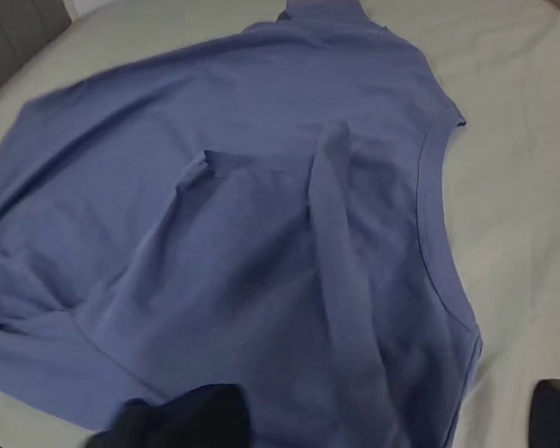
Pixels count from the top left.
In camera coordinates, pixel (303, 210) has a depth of 0.225 m.
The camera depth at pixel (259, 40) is 0.372 m.
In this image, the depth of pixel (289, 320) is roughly 0.204 m.
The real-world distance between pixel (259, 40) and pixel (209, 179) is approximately 0.211 m.
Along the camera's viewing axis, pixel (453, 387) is 0.138 m out.
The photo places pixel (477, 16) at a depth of 0.388 m.
